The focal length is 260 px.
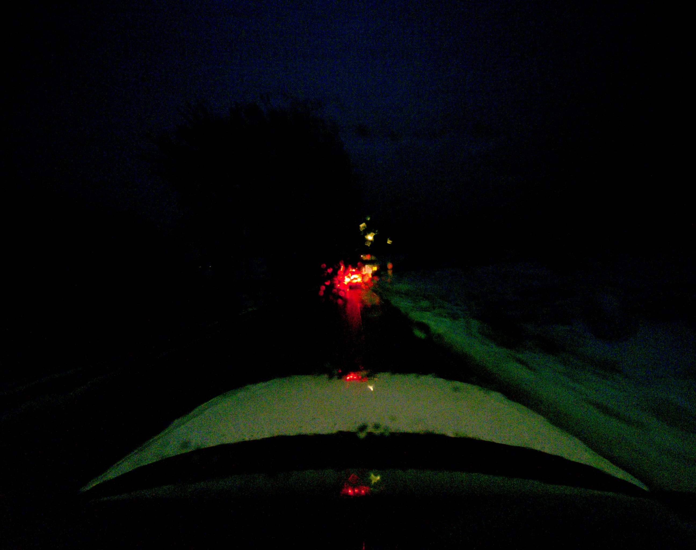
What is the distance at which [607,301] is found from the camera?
962 centimetres

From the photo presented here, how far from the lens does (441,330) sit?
6.23 m

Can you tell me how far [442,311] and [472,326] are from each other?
2.83 m

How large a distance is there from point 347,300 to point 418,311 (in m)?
6.09

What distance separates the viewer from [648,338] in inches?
218

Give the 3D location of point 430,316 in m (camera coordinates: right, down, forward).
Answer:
(2.48, 1.34, 8.26)

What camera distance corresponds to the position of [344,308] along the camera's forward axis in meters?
11.1

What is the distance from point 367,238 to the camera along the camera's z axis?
4996 cm

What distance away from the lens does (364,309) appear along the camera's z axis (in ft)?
34.6

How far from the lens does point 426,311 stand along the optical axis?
907cm

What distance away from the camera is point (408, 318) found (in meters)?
8.24

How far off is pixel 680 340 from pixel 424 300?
960cm

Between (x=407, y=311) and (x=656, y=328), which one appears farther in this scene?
(x=407, y=311)

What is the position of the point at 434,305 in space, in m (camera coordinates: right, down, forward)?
(3.62, 1.41, 11.52)

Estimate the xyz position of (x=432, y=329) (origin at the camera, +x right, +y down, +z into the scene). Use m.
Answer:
(1.96, 1.36, 6.36)

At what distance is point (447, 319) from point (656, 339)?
4200 mm

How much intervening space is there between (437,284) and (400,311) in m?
22.1

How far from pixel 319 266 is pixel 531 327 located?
44884mm

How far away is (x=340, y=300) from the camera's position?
14.6 meters
